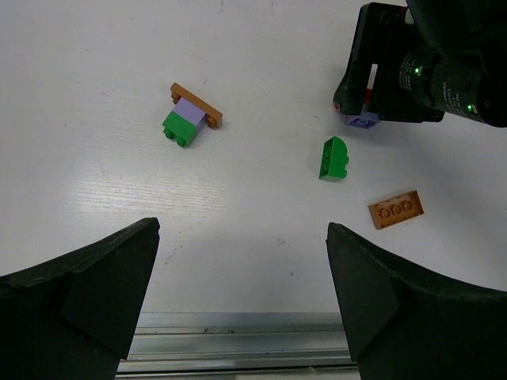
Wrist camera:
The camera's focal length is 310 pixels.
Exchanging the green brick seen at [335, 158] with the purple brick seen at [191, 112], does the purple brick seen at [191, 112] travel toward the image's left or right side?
right

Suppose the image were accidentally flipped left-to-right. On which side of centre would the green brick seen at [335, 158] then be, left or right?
left

